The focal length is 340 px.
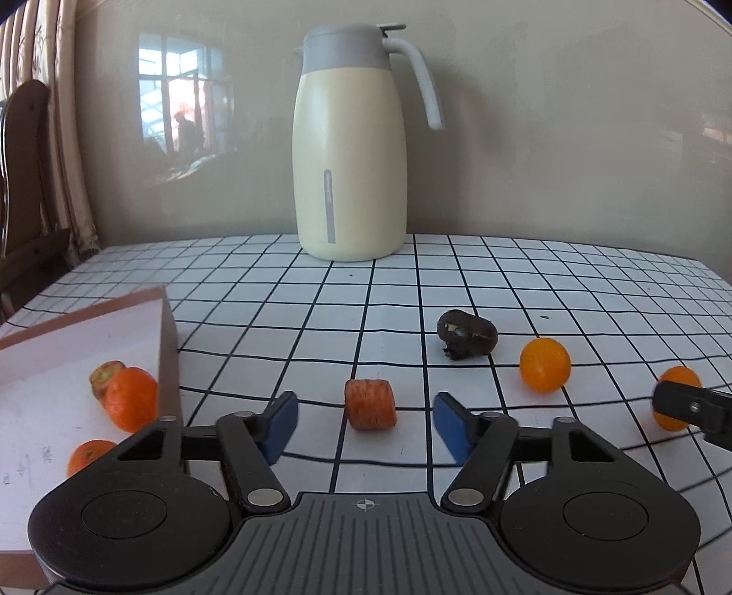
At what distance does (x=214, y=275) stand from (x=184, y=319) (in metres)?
0.095

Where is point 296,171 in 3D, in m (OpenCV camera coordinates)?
(-0.077, -0.162, 0.354)

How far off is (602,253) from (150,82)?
777 mm

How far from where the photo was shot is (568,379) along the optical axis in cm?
20.5

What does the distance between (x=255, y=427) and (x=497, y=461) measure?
6.8 cm

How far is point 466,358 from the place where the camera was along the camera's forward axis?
0.759 feet

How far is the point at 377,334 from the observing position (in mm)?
262

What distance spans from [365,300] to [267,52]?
402 millimetres

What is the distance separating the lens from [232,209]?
19.82 inches

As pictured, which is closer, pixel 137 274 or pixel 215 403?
pixel 215 403

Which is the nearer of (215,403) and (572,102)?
(215,403)

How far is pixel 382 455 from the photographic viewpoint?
6.57 inches

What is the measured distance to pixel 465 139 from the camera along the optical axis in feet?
1.369

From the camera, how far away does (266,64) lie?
0.384 m

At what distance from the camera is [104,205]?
0.513m

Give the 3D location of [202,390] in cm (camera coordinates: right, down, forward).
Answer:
(-10.9, 5.0, 20.7)

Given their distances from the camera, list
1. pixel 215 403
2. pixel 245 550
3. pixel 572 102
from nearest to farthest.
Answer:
pixel 245 550
pixel 215 403
pixel 572 102

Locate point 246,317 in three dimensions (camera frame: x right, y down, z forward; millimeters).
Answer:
(-103, 2, 286)

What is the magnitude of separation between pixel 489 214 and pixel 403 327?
298 millimetres

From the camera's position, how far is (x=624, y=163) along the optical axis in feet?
1.266

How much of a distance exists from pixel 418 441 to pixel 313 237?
26.7 cm

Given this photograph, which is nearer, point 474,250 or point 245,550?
point 245,550

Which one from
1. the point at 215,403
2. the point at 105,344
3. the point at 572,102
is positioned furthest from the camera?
the point at 572,102
